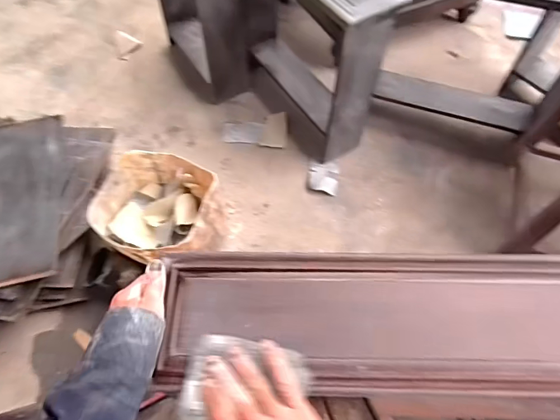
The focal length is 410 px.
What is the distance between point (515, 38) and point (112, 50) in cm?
124.0

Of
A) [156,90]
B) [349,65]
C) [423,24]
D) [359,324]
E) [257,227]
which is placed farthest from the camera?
[423,24]

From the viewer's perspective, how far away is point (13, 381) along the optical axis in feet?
2.542

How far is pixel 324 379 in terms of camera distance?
0.427 metres

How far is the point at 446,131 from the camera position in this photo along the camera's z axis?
104.0 centimetres

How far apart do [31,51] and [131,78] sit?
0.395 meters

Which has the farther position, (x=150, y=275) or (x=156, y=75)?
(x=156, y=75)

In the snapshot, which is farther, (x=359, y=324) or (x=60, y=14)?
(x=60, y=14)

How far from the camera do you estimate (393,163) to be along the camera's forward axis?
1.011 meters

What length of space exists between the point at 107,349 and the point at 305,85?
85.4cm

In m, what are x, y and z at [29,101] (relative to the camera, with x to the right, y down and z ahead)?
(-0.704, -0.308, 1.097)

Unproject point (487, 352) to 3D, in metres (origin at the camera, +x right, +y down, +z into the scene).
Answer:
(0.221, 0.151, 0.460)

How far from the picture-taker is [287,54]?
1.107 m

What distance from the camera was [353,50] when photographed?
723 mm

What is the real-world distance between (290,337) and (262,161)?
60.4cm

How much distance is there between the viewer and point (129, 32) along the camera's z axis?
49.73 inches

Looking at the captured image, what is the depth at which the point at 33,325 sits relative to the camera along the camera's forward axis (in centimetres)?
79.4

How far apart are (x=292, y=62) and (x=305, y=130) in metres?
0.204

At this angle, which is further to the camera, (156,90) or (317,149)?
(156,90)

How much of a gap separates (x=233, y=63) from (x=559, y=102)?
0.748 m

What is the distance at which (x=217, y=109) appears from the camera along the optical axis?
3.662 ft

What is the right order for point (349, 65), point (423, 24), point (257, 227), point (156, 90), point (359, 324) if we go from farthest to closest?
point (423, 24), point (156, 90), point (257, 227), point (349, 65), point (359, 324)

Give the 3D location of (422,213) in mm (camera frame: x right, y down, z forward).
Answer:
(325, 3, 948)
